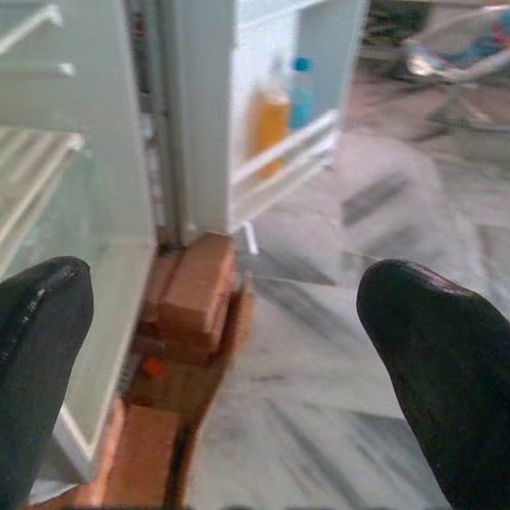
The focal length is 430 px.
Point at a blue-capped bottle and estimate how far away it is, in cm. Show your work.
Location: (301, 92)
Endpoints: (301, 56), (301, 126)
Span in the image = 126 − 56 = 70 px
Real span ≈ 11.8 cm
Depth = focal length × real span ÷ span in the image = 430 × 11.8 ÷ 70 = 72.5 cm
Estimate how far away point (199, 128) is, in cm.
63.4
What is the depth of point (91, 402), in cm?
56.5
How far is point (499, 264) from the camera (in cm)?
109.0
